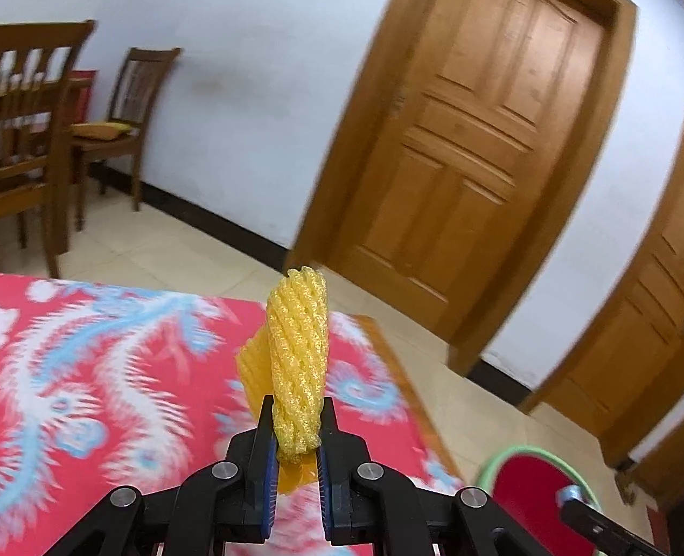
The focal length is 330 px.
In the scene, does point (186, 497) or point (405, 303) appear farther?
point (405, 303)

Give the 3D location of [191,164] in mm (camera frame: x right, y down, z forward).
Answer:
(-736, -598, 1492)

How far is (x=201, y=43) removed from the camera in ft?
4.043

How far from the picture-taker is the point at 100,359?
0.713 ft

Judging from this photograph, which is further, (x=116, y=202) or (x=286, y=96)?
(x=116, y=202)

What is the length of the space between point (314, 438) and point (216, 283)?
1.306 m

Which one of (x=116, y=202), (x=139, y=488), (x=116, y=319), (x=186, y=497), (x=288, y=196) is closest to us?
(x=186, y=497)

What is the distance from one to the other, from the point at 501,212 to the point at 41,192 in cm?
176.3

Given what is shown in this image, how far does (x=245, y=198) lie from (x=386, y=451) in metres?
1.423

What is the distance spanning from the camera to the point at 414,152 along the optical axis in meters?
1.439

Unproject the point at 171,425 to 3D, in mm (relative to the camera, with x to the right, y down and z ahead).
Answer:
(-124, 107, 202)

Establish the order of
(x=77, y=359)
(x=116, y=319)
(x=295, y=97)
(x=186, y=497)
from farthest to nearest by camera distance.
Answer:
(x=295, y=97) > (x=116, y=319) > (x=77, y=359) > (x=186, y=497)

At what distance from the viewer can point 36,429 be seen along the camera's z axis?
13.9 cm

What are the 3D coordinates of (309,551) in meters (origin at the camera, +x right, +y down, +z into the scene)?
(-0.016, 0.178, 0.163)

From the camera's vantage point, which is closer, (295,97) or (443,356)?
(295,97)

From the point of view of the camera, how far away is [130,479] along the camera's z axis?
15.3 cm

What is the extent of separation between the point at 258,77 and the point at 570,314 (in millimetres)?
1682

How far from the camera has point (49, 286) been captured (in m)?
0.248

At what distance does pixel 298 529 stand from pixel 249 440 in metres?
0.152

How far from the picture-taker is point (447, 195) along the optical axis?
56.86 inches

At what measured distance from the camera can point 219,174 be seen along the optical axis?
1.478 meters

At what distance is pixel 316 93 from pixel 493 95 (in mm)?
773

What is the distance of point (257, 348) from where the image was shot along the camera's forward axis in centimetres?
13.3
